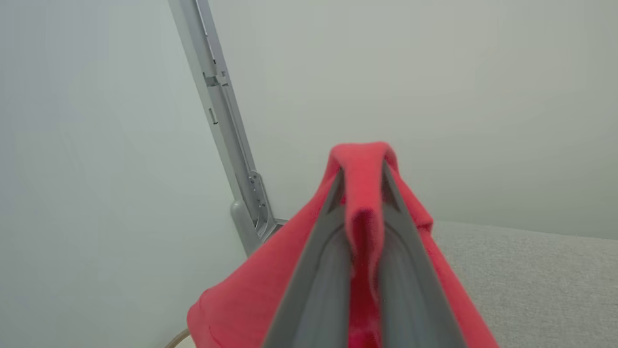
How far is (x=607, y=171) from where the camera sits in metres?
0.514

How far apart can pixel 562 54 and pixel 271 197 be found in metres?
0.743

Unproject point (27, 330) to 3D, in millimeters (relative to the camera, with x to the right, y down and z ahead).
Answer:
(-332, 185, 415)

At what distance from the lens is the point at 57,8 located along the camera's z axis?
0.395m

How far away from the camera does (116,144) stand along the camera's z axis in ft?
1.610

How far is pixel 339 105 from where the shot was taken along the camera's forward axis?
0.675 m

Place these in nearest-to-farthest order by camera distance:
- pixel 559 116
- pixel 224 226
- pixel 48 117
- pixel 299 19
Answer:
1. pixel 48 117
2. pixel 559 116
3. pixel 299 19
4. pixel 224 226

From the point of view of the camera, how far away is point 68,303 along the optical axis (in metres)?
0.457

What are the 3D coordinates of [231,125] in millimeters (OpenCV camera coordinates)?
(-194, -124, 829)

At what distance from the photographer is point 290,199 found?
898mm

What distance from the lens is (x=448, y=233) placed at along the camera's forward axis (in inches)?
15.89

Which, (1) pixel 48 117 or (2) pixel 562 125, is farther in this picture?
(2) pixel 562 125

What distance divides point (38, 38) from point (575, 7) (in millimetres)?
726

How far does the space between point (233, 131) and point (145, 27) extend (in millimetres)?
362

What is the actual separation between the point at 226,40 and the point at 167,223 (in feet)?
1.302

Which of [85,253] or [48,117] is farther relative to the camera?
[85,253]

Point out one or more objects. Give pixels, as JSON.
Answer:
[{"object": "red garment", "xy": [237, 314]}]

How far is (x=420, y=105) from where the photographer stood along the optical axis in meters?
0.599
